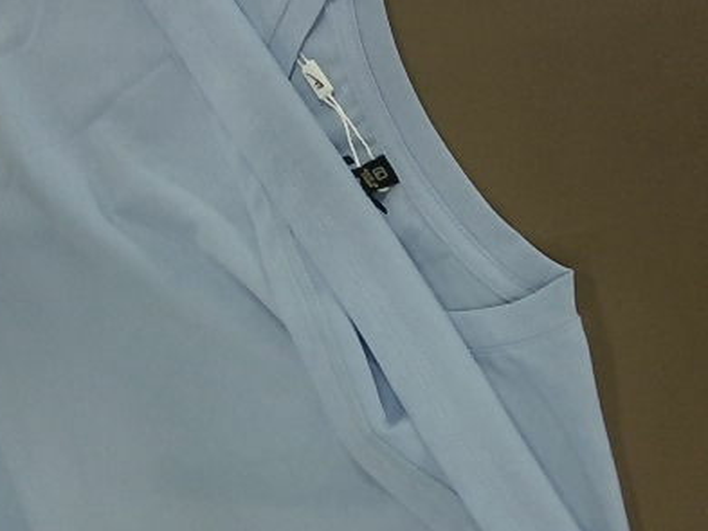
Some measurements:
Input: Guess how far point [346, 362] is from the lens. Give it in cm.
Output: Around 36.8 cm.
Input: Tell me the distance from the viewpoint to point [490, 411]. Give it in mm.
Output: Roughly 344 mm.
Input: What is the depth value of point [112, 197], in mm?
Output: Around 419 mm.
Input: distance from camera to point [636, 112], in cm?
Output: I'd say 31.7 cm.
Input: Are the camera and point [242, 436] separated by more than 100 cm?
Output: no
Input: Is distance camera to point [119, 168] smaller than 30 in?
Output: yes
